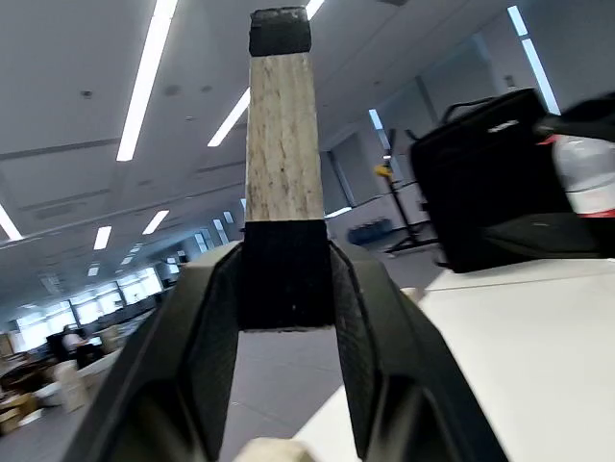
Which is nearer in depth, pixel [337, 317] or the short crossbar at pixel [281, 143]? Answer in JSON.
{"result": "pixel [337, 317]"}

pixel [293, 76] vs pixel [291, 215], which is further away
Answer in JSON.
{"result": "pixel [293, 76]"}

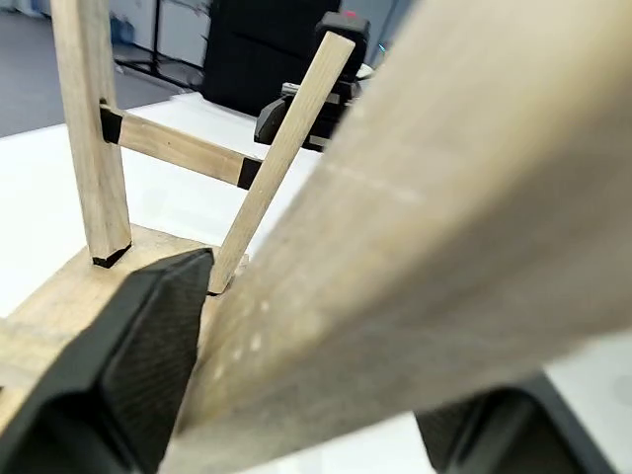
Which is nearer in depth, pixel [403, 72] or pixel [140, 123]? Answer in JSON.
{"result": "pixel [403, 72]"}

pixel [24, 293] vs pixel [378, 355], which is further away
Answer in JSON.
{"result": "pixel [24, 293]"}

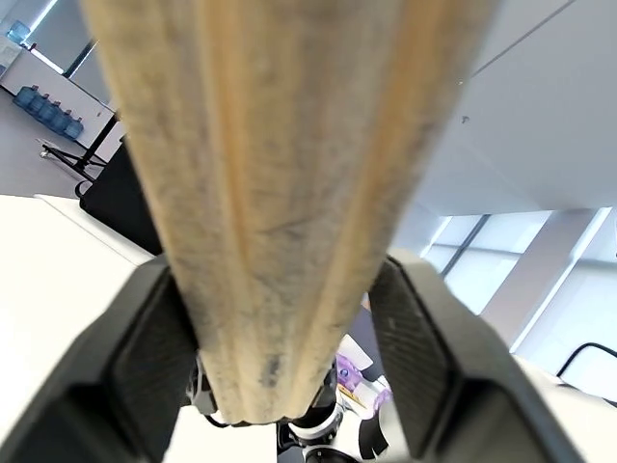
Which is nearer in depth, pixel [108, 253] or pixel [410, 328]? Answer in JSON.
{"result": "pixel [410, 328]"}

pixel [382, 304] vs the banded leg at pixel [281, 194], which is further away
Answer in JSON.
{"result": "pixel [382, 304]"}

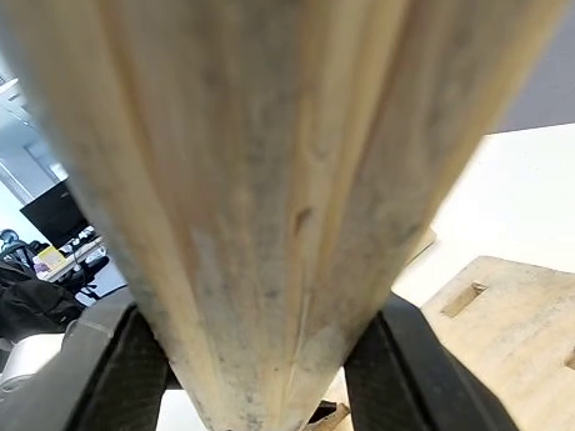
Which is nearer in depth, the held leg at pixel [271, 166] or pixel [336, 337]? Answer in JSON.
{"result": "held leg at pixel [271, 166]"}

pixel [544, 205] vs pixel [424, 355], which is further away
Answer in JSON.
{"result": "pixel [544, 205]"}

